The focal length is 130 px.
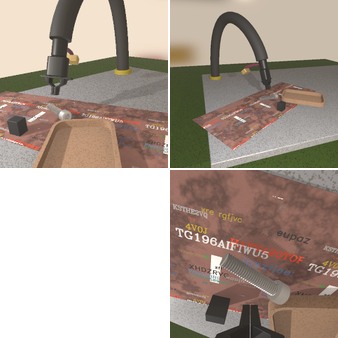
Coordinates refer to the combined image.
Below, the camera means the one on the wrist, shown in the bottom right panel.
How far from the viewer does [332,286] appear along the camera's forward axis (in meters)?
0.194

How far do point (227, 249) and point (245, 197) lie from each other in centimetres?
7.1

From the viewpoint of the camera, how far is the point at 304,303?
20.2 centimetres

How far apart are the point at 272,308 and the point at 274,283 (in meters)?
0.062

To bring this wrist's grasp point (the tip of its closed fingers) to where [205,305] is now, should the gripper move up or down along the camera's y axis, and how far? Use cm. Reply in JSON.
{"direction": "down", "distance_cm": 5.1}

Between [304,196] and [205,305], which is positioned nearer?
[304,196]

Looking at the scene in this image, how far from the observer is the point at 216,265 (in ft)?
0.619

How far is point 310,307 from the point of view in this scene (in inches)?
7.74

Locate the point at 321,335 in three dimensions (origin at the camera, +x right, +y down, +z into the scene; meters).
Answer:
(0.153, 0.187, 0.300)

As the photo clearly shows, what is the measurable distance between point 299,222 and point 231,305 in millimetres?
208

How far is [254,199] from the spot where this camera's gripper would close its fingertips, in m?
0.117

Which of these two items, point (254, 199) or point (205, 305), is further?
point (205, 305)

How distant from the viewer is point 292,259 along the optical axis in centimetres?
16.8

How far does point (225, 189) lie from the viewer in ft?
0.395

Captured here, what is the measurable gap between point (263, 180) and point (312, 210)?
0.180ft

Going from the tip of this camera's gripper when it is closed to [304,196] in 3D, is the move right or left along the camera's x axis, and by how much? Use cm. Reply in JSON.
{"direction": "right", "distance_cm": 5.0}

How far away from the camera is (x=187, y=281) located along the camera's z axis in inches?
8.78

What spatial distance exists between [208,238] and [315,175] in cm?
12.8

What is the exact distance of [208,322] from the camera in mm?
333

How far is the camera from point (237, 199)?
0.125m

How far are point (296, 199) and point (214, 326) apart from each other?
36.8cm

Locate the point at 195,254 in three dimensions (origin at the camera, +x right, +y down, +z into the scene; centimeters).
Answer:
(-8.3, 0.1, 17.9)

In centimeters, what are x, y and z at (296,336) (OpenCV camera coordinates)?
(10.4, 20.1, 31.7)
